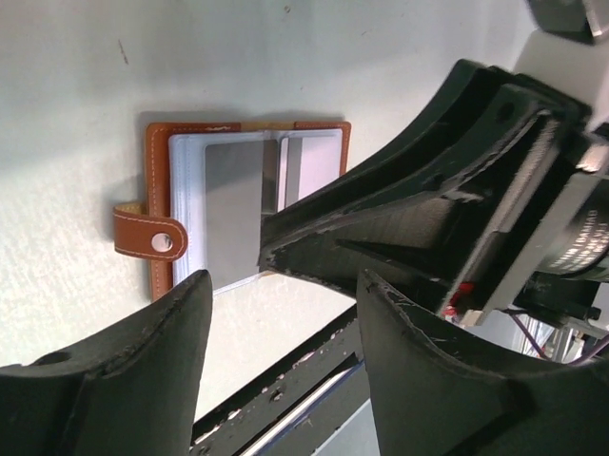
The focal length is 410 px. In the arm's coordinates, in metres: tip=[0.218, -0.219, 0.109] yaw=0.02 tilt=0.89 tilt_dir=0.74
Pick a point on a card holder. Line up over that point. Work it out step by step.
Card holder: at (149, 235)
Spot straight below the gripper: (186, 231)
Error right in the picture ≈ -0.015 m
Error up in the picture ≈ -0.001 m
Picture right, in the arm's axes = (cos(yaw), sin(yaw)) = (cos(0.02), sin(0.02)) = (1.000, 0.020)
Picture up, in the arm's axes = (-sin(yaw), cos(yaw)) = (-0.020, 1.000)
Move = error right × picture right + error up × picture up = -0.015 × (1.000, 0.020) + (-0.001) × (-0.020, 1.000) = (-0.015, -0.001) m
Goal = tip + move = (0.218, -0.219) + (-0.015, -0.001) = (0.203, -0.220) m
Distance to move = √((-0.015)² + (-0.001)²) = 0.015 m
Lined up before moving (within 0.02 m)? 0.015 < 0.02, so yes
